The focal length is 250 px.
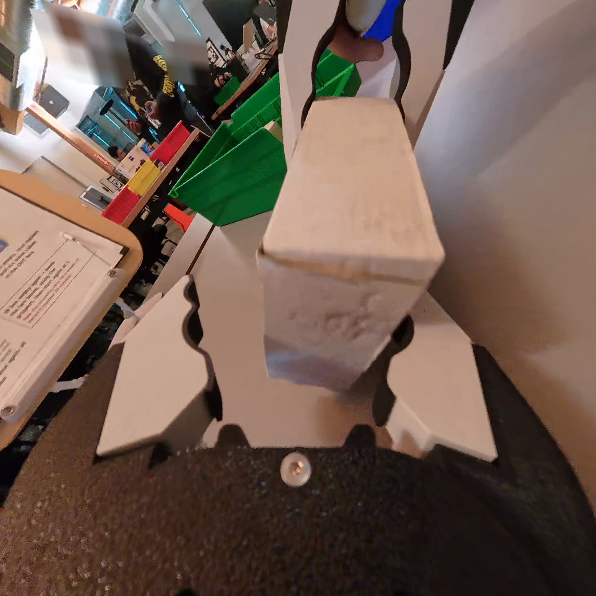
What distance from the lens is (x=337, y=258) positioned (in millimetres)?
69

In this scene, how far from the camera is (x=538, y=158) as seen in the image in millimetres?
169

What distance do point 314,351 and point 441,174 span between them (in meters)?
0.203

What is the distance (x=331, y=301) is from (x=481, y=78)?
0.325 metres

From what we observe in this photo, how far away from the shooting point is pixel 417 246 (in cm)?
6.8

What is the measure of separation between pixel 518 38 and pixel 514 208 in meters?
0.227

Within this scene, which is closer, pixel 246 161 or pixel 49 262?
pixel 246 161

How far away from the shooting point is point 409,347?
0.276 feet

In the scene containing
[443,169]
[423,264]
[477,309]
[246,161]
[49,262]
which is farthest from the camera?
[49,262]

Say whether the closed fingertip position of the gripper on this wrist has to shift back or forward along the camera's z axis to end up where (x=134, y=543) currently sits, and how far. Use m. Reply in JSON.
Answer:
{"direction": "back", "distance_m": 0.112}

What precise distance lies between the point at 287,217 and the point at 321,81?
0.434 m

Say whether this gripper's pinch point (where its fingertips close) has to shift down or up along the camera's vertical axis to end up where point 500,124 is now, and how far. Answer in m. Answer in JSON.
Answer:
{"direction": "up", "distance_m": 0.126}

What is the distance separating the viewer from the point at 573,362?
0.361 ft

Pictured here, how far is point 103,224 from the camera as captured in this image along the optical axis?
38.4 centimetres

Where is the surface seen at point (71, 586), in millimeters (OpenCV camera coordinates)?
(-34, 43, 37)

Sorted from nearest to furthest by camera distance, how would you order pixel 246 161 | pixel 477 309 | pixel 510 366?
pixel 510 366
pixel 477 309
pixel 246 161

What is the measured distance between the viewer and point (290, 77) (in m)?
0.149

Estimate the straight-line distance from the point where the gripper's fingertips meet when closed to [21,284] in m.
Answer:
0.401

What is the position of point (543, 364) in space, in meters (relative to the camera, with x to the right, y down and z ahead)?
(0.113, 0.031, 0.116)

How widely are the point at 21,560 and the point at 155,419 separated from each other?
27 millimetres

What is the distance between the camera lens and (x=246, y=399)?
21.8 cm

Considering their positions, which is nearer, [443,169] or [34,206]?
[443,169]

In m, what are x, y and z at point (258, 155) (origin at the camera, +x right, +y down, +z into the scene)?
(-0.047, -0.169, 0.297)

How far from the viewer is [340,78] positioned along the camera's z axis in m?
0.365

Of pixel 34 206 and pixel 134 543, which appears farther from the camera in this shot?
pixel 34 206

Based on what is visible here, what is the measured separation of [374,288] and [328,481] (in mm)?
50

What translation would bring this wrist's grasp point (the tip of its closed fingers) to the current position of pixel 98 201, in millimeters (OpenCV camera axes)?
(-2320, -1112, 2760)
